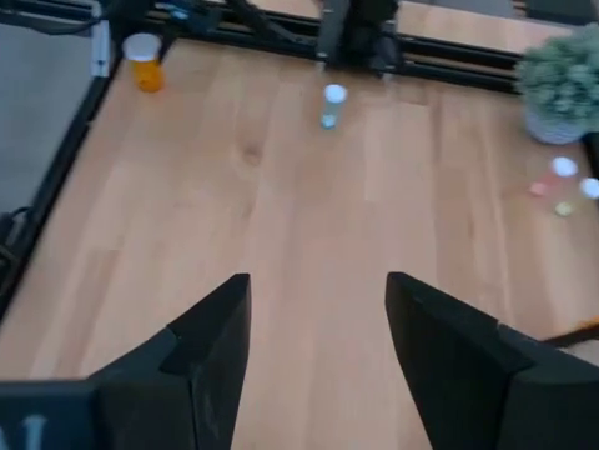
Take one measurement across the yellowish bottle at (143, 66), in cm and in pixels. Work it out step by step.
True size ≈ 7.6 cm
Opposite edges: (140, 33), (146, 92)
Size in the image = √((146 - 140)² + (92 - 33)²) = 59 px
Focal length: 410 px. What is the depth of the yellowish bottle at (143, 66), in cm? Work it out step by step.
Distance = focal length · true size / size in the image = 410 · 7.6 / 59 = 52.8 cm
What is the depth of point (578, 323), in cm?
47.8
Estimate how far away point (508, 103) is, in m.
0.639
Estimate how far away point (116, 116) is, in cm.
55.8
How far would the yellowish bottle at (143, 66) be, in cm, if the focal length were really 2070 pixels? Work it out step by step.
Distance = focal length · true size / size in the image = 2070 · 7.6 / 59 = 266.6 cm
